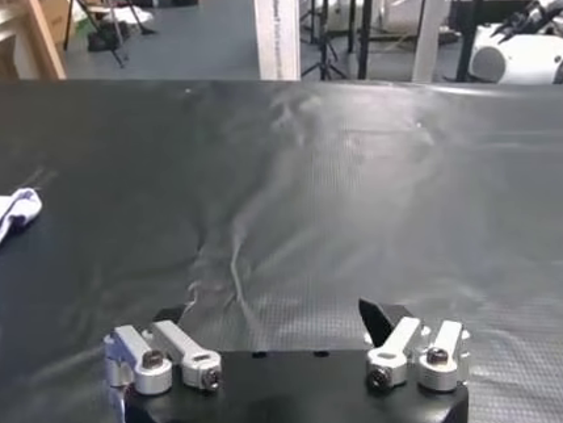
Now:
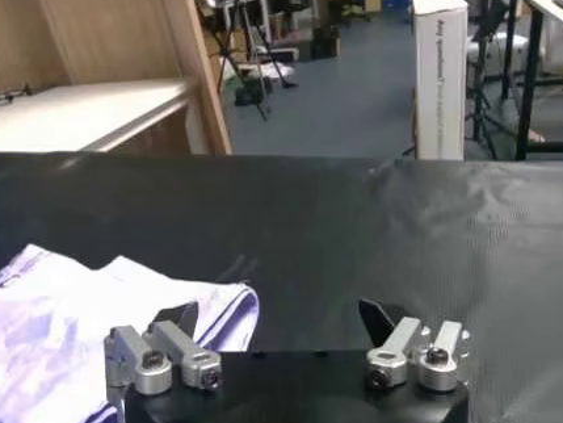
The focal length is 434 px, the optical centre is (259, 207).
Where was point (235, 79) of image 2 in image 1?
[87, 22]
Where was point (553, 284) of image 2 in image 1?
[321, 172]
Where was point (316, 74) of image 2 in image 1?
[178, 21]
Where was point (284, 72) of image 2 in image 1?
[142, 18]
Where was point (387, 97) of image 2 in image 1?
[246, 48]
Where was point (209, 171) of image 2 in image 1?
[19, 94]
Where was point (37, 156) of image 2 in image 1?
out of view
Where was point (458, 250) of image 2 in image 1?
[251, 152]
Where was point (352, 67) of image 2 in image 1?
[212, 16]
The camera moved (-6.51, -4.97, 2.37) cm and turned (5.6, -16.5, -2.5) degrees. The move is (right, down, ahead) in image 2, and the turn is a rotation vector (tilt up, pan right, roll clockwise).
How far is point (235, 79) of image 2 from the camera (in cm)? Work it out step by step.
In image 1: (87, 22)
Lens distortion: small
Without the rotation = (87, 22) rotated by (-5.6, 16.5, 2.5) degrees = (230, 76)
Disparity in x = 230 − 235 = -5 px, too small to triangulate
Depth by eye ≈ 453.7 cm
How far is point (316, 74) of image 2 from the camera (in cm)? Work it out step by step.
In image 1: (178, 21)
Lens distortion: small
Without the rotation = (178, 21) rotated by (-5.6, 16.5, 2.5) degrees = (312, 70)
Disparity in x = 312 − 316 = -4 px, too small to triangulate
Depth by eye ≈ 432.8 cm
